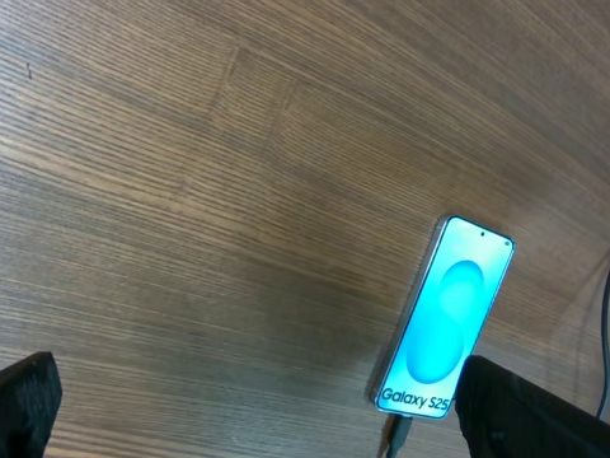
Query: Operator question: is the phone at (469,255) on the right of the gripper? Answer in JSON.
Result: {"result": true}
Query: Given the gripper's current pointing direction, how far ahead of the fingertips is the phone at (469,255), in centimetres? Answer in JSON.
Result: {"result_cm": 17.9}
